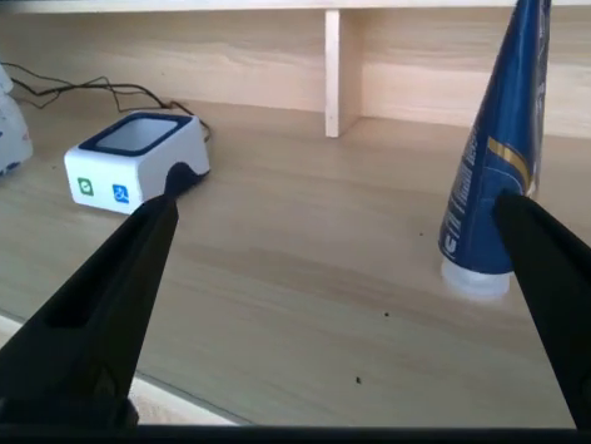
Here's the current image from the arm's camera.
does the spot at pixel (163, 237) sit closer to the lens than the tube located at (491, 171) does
yes
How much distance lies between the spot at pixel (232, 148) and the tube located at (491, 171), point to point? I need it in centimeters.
Somewhere around 39.2cm.
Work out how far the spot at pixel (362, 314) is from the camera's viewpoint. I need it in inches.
That's 10.8in.
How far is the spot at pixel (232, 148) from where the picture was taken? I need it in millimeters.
556mm from the camera.
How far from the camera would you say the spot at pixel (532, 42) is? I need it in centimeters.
It's about 17.8cm away.
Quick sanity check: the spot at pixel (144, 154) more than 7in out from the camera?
yes
